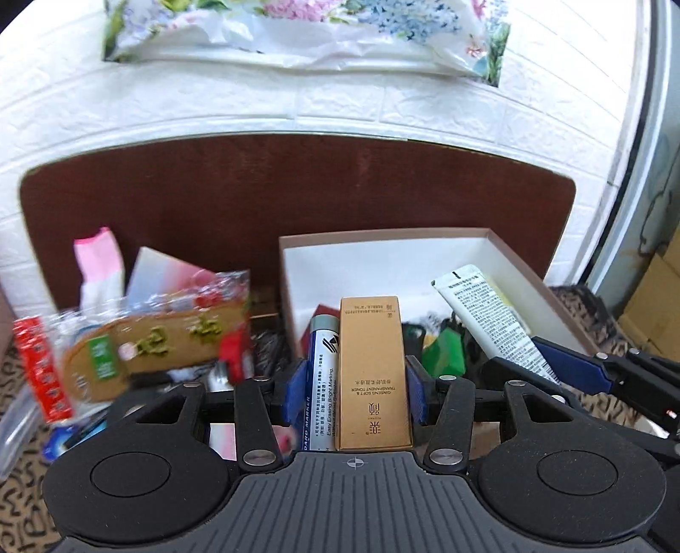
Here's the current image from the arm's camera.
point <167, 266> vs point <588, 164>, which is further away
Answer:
point <588, 164>
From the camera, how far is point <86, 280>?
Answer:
29.9 centimeters
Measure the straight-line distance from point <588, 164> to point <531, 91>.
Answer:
25.6 centimeters
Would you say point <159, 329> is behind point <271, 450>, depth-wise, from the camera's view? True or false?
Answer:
true
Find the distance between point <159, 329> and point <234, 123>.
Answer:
23.3 centimeters
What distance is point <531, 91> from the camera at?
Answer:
37.0 centimeters
